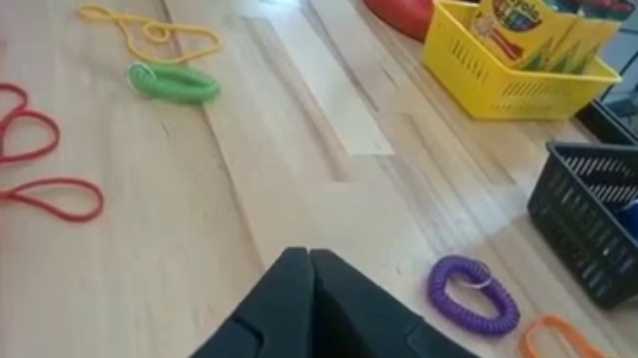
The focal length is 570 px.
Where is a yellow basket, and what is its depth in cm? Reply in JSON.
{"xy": [498, 92], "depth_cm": 45.3}
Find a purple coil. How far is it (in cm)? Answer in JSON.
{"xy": [454, 266], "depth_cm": 32.5}
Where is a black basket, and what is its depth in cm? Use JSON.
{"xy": [598, 167], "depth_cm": 40.1}
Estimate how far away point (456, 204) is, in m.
0.384
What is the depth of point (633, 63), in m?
3.214
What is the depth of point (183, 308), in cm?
26.0
